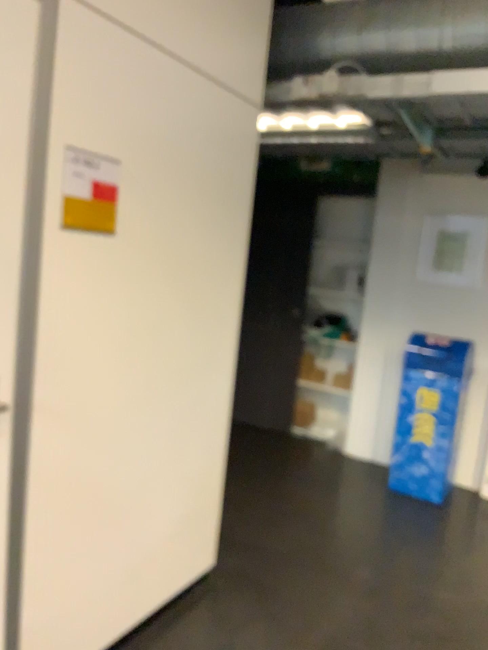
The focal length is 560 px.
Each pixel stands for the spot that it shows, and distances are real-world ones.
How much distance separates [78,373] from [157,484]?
664mm

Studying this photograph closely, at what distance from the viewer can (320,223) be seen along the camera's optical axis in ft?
15.6

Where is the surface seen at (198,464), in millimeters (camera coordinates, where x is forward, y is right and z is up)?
(2334, -196, -593)

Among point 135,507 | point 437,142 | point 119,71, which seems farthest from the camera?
point 437,142

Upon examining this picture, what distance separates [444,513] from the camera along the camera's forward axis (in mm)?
3498

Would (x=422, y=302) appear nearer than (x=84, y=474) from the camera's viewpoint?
No

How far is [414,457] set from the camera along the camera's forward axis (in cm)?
370

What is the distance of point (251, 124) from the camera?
7.56 feet

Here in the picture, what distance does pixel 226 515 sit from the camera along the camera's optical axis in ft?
10.2

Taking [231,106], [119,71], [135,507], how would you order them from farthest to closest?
[231,106] > [135,507] > [119,71]

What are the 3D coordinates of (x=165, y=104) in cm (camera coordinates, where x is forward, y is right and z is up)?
(181, -26, 71)

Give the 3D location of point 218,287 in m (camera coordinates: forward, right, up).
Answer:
(2.26, -0.11, 0.15)

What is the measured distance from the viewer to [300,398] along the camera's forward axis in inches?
190

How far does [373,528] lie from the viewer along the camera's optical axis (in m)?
3.19

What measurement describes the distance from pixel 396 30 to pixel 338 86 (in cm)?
37

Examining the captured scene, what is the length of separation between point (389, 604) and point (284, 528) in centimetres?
73

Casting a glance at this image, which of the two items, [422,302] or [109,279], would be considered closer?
[109,279]

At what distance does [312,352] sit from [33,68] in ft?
12.2

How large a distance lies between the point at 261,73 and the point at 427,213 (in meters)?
2.13

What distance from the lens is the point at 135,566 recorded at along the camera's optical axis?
204cm

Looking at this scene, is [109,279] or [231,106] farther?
[231,106]

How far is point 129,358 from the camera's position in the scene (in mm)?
1849

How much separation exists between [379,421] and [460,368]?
0.90m
